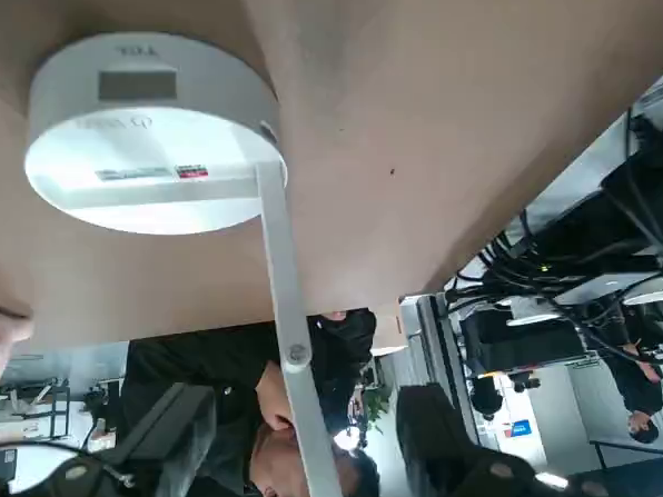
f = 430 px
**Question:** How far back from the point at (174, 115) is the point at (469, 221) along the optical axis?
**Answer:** Around 25.3 centimetres.

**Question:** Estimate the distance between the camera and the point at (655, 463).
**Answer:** Around 500.8 centimetres.

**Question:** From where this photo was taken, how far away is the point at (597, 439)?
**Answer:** Around 568.6 centimetres.

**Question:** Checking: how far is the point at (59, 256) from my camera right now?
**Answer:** Around 35.3 centimetres.

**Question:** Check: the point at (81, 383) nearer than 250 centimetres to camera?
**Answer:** No.

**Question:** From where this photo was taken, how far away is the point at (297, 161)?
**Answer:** Around 27.7 centimetres.

